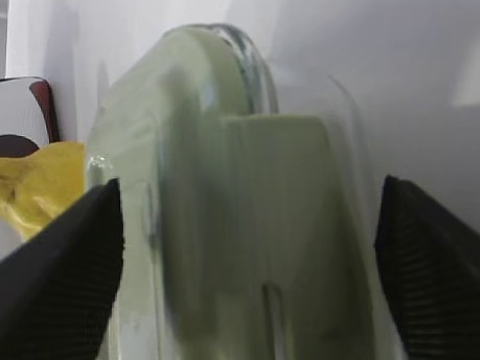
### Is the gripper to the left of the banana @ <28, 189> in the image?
no

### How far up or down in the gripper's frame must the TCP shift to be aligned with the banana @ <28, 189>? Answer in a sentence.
Go 98 mm down.

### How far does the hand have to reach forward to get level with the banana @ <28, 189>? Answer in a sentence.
The banana @ <28, 189> is 162 mm ahead.

